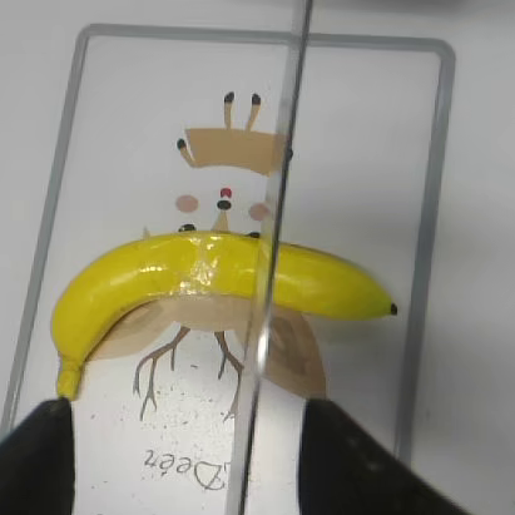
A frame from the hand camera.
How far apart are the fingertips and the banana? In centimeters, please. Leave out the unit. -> 20.5
